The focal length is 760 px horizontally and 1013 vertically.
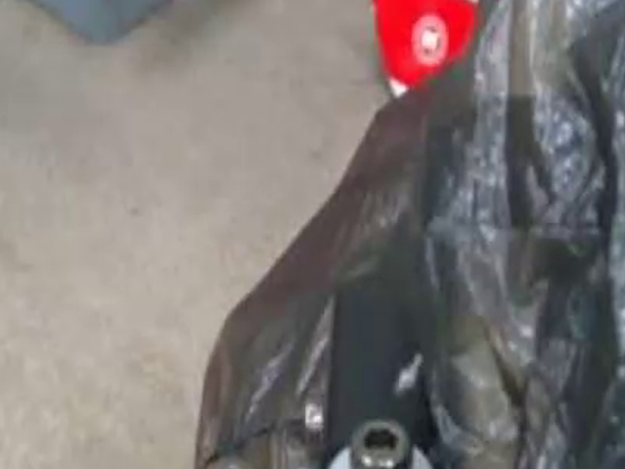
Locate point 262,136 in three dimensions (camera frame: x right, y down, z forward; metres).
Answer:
(-0.045, -0.068, 0.732)

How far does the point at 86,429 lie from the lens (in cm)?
52.0

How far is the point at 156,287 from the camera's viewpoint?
60.2 centimetres

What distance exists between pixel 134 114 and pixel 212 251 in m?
0.143

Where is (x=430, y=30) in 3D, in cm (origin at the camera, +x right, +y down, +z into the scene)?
(11.9, -15.1, 76.0)

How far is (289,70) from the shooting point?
0.797 metres

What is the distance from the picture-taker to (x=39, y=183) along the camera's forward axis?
0.639 metres

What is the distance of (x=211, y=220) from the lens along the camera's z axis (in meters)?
0.654

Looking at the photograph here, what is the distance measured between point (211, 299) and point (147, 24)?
0.925 feet

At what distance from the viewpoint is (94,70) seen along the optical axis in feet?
2.410

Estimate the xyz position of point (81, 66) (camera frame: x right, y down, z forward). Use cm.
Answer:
(-21.3, -11.7, 73.3)

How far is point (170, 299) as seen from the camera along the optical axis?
598 mm

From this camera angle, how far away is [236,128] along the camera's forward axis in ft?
2.394

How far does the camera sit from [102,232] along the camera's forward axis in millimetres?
622
